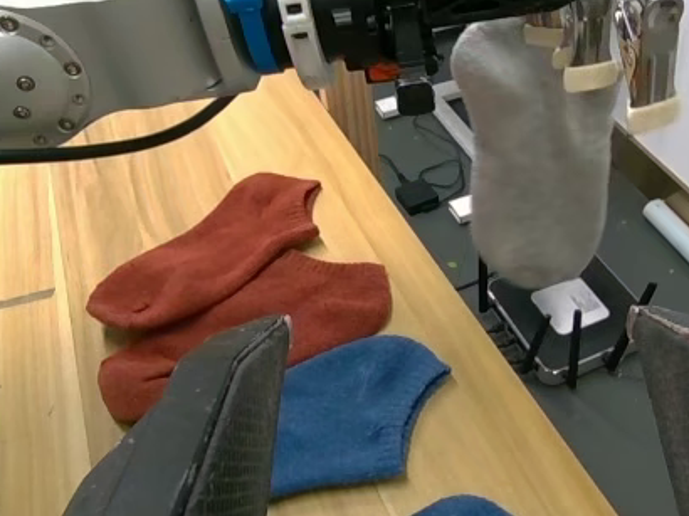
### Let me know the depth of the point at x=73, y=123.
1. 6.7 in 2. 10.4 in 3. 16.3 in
2.

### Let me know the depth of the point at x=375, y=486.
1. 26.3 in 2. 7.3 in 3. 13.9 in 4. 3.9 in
3.

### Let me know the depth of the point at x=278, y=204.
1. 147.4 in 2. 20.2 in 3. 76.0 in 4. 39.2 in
2.

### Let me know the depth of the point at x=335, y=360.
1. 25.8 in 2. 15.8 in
2.

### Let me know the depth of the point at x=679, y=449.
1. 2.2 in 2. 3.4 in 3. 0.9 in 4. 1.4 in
2.

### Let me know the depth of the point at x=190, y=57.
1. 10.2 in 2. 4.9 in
1.

